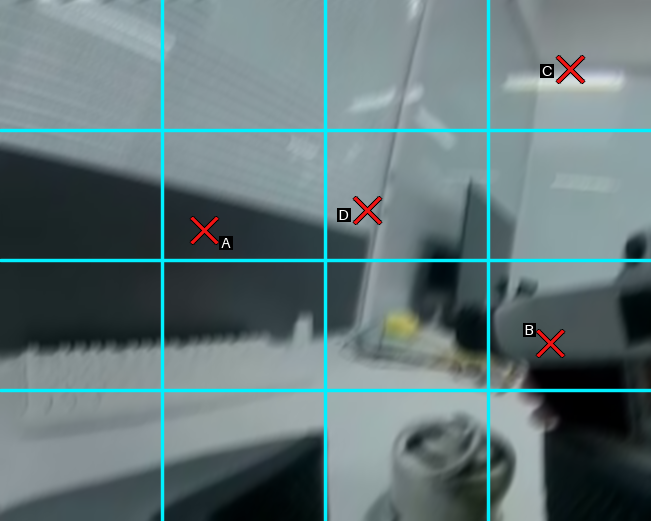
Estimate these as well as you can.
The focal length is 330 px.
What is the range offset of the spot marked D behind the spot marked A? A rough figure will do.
308 mm
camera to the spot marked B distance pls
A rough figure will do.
94 mm
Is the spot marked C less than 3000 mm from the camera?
yes
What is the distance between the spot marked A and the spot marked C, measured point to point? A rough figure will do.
2260 mm
